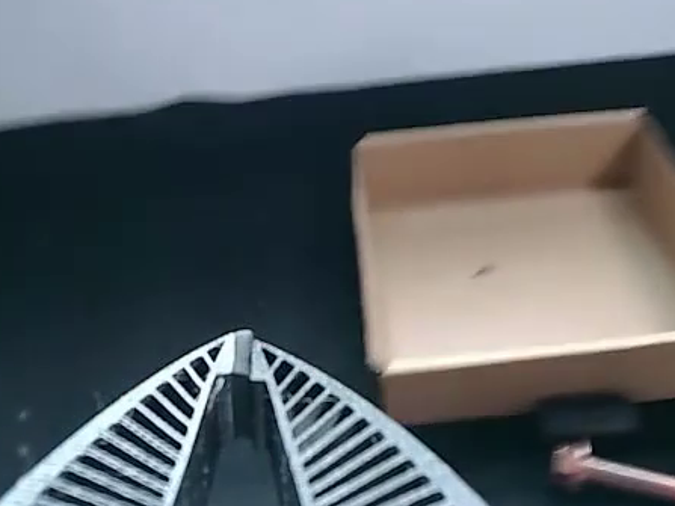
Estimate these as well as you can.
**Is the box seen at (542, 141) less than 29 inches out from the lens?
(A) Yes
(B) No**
(A) Yes

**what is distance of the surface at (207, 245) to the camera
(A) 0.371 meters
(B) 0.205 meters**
(A) 0.371 meters

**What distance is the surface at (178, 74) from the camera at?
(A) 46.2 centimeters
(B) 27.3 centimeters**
(A) 46.2 centimeters

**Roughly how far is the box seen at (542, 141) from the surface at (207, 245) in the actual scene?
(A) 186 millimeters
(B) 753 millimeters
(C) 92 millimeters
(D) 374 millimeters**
(A) 186 millimeters

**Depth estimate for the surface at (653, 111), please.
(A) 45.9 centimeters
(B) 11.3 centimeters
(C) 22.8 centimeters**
(A) 45.9 centimeters

